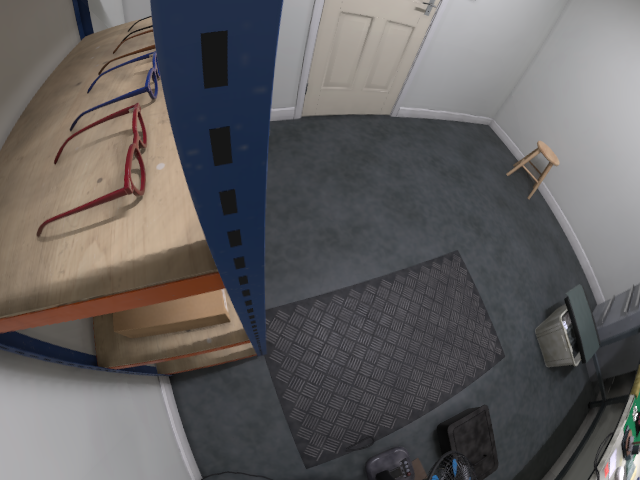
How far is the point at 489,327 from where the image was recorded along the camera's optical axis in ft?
4.146

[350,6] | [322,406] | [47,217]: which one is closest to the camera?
[47,217]

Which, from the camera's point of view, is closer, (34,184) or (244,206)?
(244,206)

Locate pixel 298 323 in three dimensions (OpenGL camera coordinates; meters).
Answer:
(-0.092, -0.359, -1.114)

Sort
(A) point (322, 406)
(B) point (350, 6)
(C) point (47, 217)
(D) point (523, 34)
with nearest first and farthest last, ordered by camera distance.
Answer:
(C) point (47, 217) < (A) point (322, 406) < (B) point (350, 6) < (D) point (523, 34)

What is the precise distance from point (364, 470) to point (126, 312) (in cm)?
109.0

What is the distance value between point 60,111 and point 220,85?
1.559ft

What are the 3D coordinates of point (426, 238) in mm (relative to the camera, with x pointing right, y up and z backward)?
(619, 9, -1478)

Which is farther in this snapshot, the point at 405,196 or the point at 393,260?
the point at 405,196

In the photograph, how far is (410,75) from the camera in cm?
169.2

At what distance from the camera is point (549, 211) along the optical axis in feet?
6.559

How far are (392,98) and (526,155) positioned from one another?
1671mm

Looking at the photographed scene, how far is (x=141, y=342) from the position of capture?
0.503m

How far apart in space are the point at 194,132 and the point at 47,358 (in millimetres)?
520

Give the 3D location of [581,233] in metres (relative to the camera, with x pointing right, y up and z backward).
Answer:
(2.550, 0.063, -1.731)

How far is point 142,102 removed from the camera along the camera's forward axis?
29.0 centimetres

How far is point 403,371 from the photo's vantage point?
1083 millimetres

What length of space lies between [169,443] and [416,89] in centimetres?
262.9

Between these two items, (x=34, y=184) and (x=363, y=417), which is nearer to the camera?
(x=34, y=184)

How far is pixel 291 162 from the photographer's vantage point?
5.126 ft

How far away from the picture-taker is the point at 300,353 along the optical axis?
105.1 cm

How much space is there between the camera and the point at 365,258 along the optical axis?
4.387 ft

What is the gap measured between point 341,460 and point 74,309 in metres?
1.135
